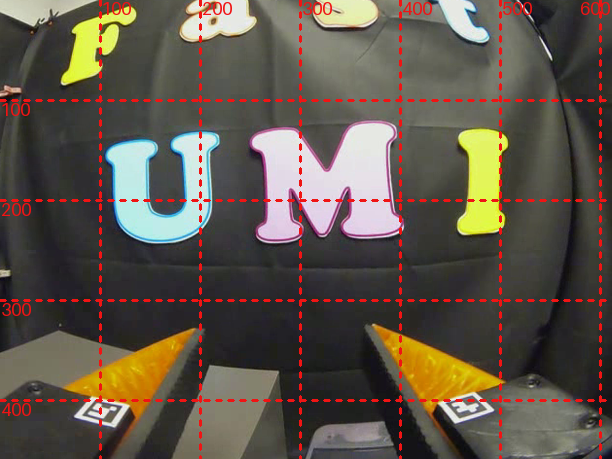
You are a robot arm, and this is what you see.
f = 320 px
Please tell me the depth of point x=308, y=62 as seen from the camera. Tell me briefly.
76.7 cm from the camera.

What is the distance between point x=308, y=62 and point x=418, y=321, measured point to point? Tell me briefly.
Estimated: 87.9 cm.

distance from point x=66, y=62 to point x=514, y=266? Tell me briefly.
roughly 168.1 cm

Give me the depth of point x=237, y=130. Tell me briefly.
I'd say 78.3 cm.

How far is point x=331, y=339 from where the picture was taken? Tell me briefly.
Somewhere near 83.1 cm.

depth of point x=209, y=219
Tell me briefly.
Roughly 79.9 cm.

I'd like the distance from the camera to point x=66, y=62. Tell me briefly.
I'd estimate 73.3 cm.

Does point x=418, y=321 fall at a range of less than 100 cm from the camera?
Yes

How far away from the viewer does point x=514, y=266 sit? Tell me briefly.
Roughly 81.1 cm.

